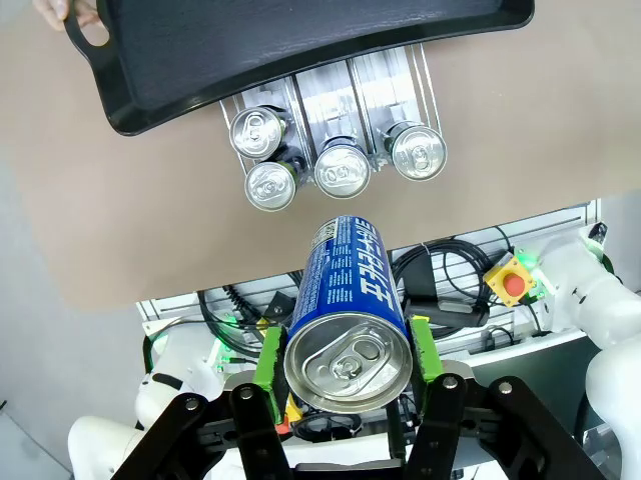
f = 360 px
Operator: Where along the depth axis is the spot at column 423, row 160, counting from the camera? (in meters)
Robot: 0.322 meters
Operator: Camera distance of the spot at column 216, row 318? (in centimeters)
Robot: 74.1 centimeters
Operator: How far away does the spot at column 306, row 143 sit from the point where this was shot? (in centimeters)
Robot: 45.2 centimeters
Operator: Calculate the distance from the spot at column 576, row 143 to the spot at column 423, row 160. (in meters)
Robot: 0.311 meters
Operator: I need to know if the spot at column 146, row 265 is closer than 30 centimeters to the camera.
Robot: nope
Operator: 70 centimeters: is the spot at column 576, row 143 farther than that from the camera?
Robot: nope
